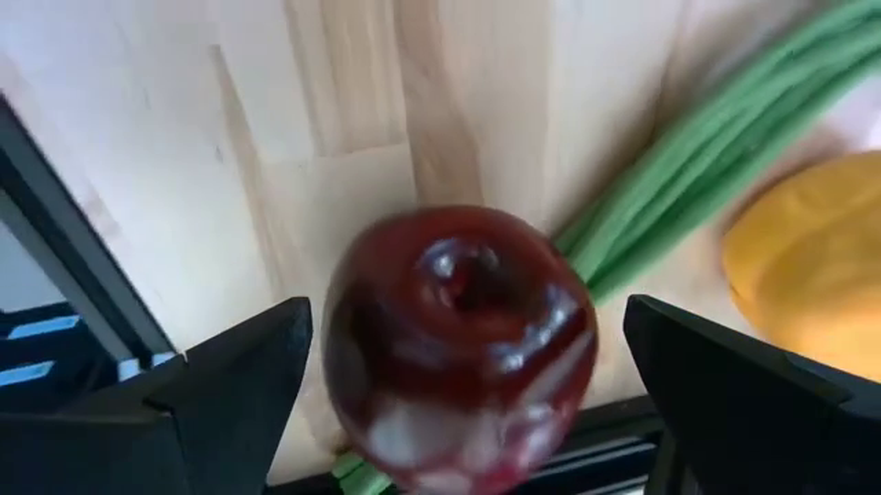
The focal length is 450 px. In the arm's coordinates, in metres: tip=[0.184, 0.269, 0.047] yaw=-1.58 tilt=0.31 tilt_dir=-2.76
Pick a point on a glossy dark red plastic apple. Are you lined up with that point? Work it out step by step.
Glossy dark red plastic apple: at (461, 343)
Where the gripper would land: (481, 323)
Gap right in the image ≈ -0.007 m
Gap up in the image ≈ 0.007 m (measured in the arm's xy plane; from this camera angle, the point appears below the landing spot)
Image right, in the arm's axes = (cos(yaw), sin(yaw)) = (cos(-1.58), sin(-1.58)) = (-0.009, -1.000)
Image up, in the arm's axes = (-sin(yaw), cos(yaw)) = (1.000, -0.009)
Move = gap right × image right + gap up × image up = -0.007 × (-0.009, -1.000) + 0.007 × (1.000, -0.009) = (0.007, 0.007) m
New position = tip + move = (0.184, 0.269) + (0.007, 0.007) = (0.191, 0.276) m
Length of the move = √(0.007² + 0.007²) = 0.010 m
Lined up (within 0.02 m)? 0.010 < 0.02, so yes
